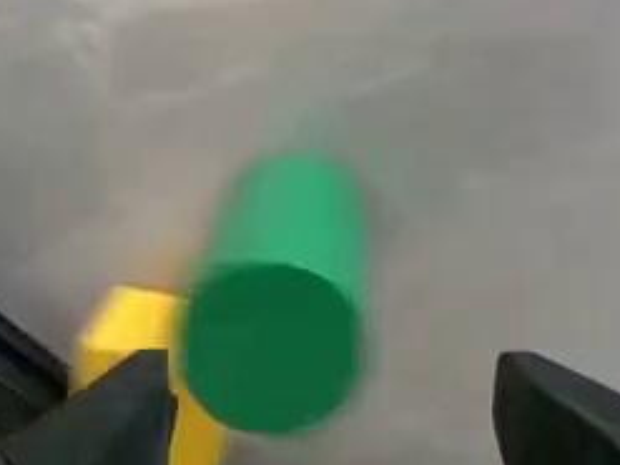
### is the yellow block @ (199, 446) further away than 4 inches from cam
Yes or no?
yes

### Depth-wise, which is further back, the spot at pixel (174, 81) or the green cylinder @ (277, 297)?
the spot at pixel (174, 81)

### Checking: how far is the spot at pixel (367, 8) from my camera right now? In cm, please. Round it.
17 centimeters

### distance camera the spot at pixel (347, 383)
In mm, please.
128 millimeters

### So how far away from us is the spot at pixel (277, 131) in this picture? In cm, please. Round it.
18 centimeters

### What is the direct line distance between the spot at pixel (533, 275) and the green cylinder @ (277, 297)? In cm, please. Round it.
8 centimeters

